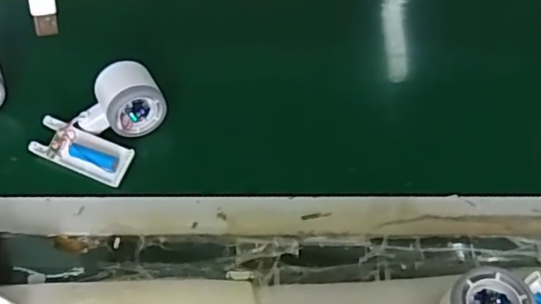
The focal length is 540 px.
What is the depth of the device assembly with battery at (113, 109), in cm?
53.2
